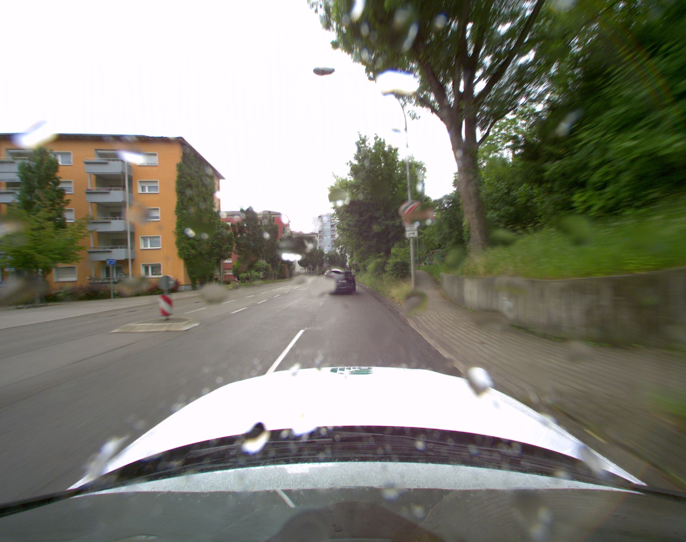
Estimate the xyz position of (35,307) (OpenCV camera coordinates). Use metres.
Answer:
(-20.59, 2.44, 16.93)

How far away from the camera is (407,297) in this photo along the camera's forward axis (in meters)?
9.97

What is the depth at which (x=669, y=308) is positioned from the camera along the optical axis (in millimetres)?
3809

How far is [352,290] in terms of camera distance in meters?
16.6

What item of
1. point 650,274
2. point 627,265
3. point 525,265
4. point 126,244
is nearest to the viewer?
point 650,274

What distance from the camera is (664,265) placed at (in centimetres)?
393

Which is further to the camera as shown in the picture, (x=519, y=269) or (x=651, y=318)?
(x=519, y=269)

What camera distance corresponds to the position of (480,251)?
24.8 ft

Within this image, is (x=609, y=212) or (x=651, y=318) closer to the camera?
(x=651, y=318)

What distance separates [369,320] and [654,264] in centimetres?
578

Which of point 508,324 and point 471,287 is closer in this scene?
point 508,324

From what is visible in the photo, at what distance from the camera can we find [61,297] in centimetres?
1985

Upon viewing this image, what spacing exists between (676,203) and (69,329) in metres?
15.3

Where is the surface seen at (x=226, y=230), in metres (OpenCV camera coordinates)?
(-12.94, -4.14, 27.39)

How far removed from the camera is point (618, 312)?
162 inches

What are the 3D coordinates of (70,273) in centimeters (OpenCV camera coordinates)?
(-2723, 37, 2522)

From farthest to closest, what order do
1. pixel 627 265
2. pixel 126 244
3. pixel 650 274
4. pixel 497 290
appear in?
pixel 126 244
pixel 497 290
pixel 627 265
pixel 650 274

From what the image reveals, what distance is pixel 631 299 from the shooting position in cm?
407

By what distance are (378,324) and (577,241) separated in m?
5.01

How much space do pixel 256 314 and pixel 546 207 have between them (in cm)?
1066

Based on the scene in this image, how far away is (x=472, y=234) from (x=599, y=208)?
10.6 ft

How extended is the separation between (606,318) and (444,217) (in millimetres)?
7020

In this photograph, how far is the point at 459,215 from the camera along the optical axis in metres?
10.1
